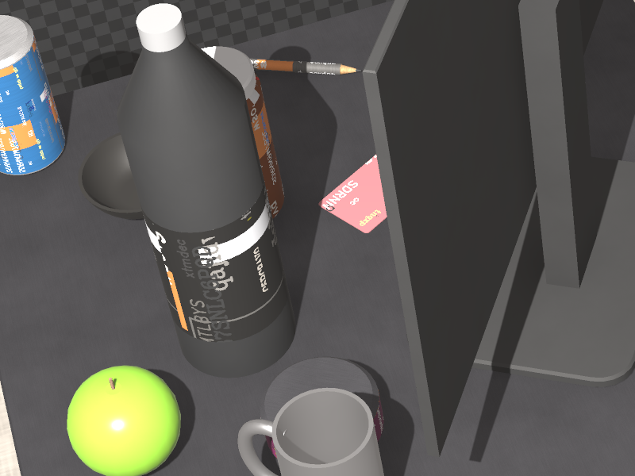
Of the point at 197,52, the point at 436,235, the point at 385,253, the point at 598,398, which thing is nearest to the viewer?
the point at 436,235

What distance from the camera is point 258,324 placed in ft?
5.386

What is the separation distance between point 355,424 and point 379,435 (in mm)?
79

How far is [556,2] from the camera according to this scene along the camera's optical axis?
4.870 feet

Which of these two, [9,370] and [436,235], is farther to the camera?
[9,370]

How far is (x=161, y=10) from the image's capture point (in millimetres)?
1487

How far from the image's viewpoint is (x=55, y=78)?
7.621 ft

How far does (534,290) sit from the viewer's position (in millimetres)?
1677

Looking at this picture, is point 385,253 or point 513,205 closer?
point 513,205

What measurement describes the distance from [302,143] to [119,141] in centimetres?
14.7

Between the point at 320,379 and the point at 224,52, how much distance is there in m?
0.267

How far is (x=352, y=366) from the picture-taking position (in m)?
1.618

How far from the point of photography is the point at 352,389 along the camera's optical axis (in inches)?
63.12

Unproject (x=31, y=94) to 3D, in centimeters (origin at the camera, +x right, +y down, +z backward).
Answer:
(-22.6, -11.3, -180.1)

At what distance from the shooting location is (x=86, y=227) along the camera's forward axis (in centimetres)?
180.4

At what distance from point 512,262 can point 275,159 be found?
0.202 metres

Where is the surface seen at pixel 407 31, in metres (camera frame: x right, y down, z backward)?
(0.050, -0.115, -1.266)
